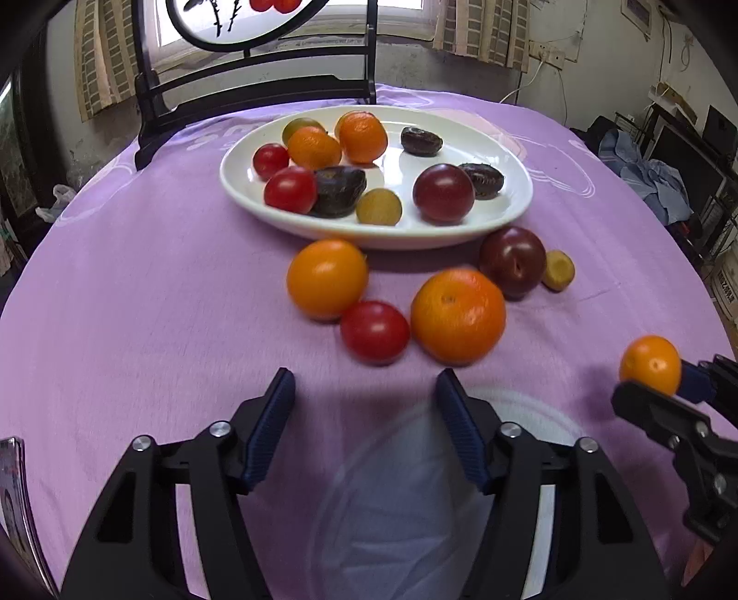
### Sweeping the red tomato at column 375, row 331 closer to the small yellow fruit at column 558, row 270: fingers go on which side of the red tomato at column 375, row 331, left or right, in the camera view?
Left

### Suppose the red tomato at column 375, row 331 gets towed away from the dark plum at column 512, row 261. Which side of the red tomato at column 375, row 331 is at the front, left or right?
Left

